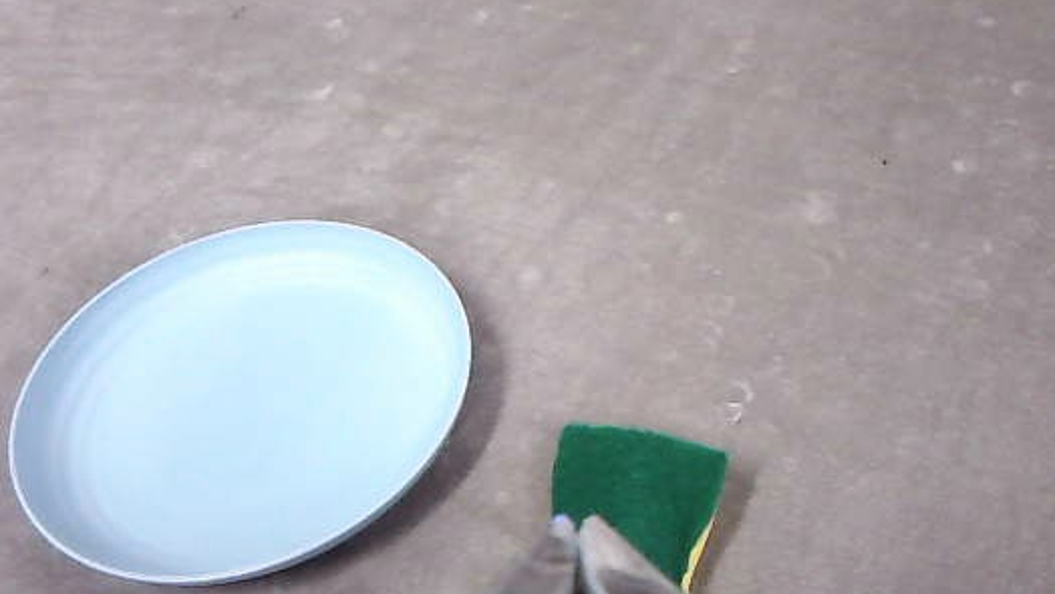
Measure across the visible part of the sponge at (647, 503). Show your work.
True size ≈ 6.3 cm
Opposite edges: (555, 477), (711, 522)
Apparent size = √((711 - 555)² + (522 - 477)²) = 162 px
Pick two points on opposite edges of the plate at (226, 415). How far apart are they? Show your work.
True size ≈ 20.2 cm
Opposite edges: (14, 485), (466, 321)
Apparent size = √((466 - 14)² + (485 - 321)²) = 481 px
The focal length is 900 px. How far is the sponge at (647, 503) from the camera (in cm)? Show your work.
Distance from the camera = focal length · true size / apparent size = 900 · 6.3 / 162 = 35.0 cm
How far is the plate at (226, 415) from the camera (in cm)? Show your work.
Distance from the camera = focal length · true size / apparent size = 900 · 20.2 / 481 = 37.8 cm
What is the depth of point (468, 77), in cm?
58.5
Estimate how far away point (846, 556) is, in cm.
35.9
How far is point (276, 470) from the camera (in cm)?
39.6
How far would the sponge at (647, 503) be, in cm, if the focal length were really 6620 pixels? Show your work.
Distance from the camera = focal length · true size / apparent size = 6620 · 6.3 / 162 = 257.4 cm
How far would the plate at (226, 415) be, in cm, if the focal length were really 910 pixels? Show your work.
Distance from the camera = focal length · true size / apparent size = 910 · 20.2 / 481 = 38.2 cm
